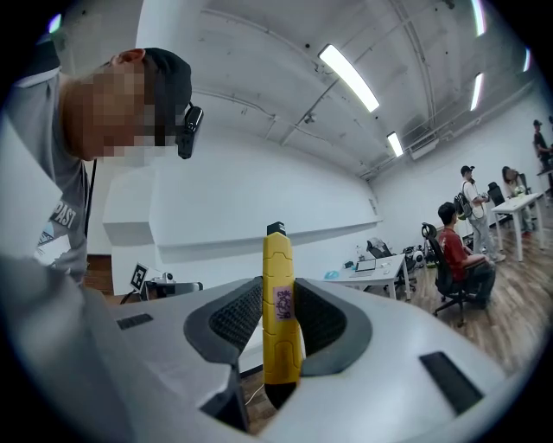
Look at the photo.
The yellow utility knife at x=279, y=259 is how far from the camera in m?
Its depth is about 0.12 metres.
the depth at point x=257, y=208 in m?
It's about 1.46 metres away.
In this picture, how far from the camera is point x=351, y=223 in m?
Point x=351, y=223 sits about 2.42 metres away.
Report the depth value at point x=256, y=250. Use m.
About 1.43 metres from the camera.
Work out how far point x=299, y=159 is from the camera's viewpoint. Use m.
Maybe 2.22 metres.
